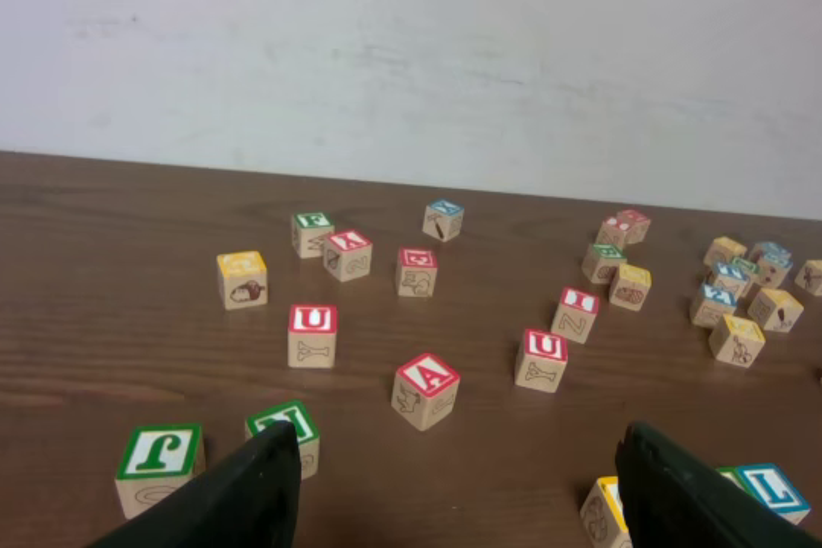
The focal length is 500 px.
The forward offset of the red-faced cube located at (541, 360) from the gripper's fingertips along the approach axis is 20.8 cm.
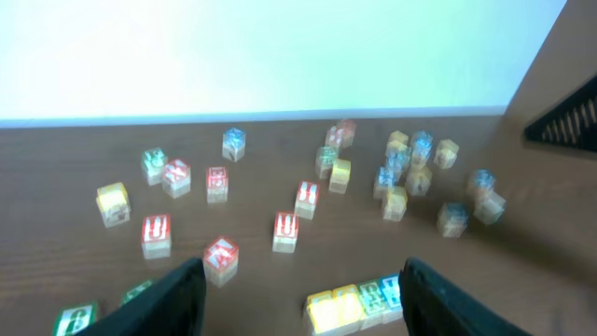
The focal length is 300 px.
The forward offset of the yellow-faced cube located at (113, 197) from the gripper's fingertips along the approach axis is 26.4 cm.
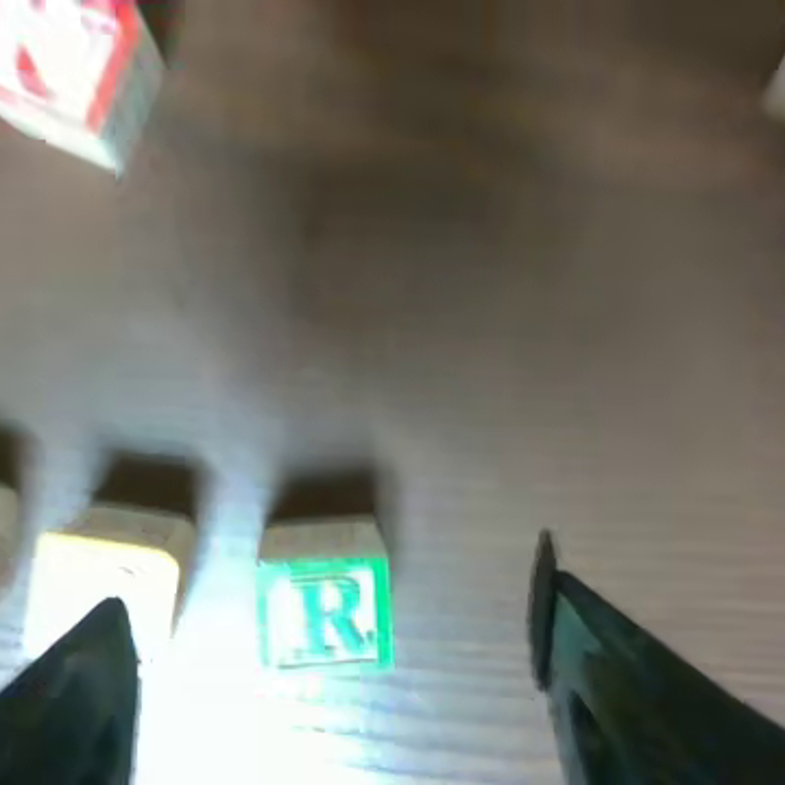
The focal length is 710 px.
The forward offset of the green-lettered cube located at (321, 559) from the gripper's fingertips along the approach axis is 5.7 cm.
